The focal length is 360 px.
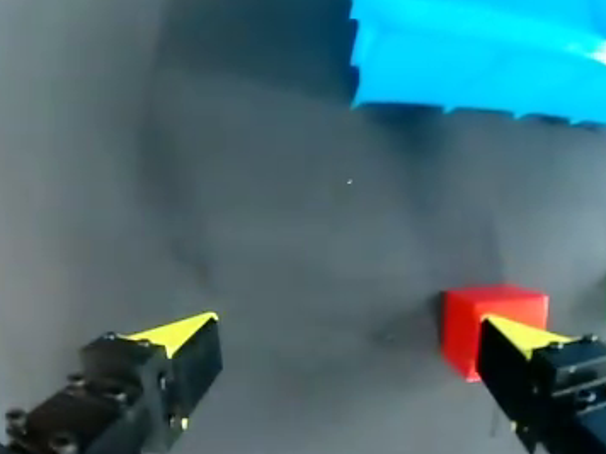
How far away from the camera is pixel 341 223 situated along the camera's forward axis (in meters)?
0.134

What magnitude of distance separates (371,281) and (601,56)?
0.359ft

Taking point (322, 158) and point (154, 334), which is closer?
point (154, 334)

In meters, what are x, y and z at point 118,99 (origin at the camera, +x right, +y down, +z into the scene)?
(-0.085, -0.054, 0.138)

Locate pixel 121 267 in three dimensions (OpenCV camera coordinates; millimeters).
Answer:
(-76, 18, 136)

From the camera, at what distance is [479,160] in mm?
133

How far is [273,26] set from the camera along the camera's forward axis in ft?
0.449

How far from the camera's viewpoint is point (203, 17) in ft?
0.453

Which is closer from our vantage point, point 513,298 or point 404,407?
point 513,298

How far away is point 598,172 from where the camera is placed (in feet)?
0.427

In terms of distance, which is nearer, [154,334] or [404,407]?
[154,334]

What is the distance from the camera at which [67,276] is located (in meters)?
0.137

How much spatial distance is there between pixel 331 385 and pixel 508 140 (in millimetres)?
126

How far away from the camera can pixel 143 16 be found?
5.49 inches

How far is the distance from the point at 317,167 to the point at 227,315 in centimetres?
6.7

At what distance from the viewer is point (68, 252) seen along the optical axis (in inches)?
5.41

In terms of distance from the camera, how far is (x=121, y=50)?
0.456ft

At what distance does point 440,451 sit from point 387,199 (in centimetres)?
11.5

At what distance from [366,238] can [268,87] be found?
0.072 m

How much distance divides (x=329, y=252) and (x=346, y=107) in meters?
0.057

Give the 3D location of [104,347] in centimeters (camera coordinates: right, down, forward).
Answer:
(-4.9, 3.1, 7.6)
